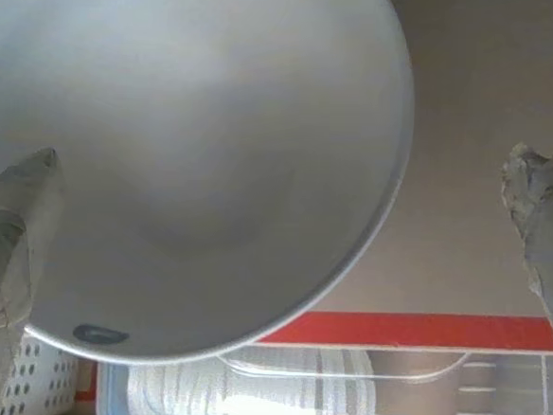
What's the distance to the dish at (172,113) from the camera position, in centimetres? 19.4
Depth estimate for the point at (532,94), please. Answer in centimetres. 19.8
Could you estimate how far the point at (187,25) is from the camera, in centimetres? 19.4
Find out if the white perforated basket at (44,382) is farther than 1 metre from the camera no
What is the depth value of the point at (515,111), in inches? 7.8
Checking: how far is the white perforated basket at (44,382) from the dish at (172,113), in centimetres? 42.5
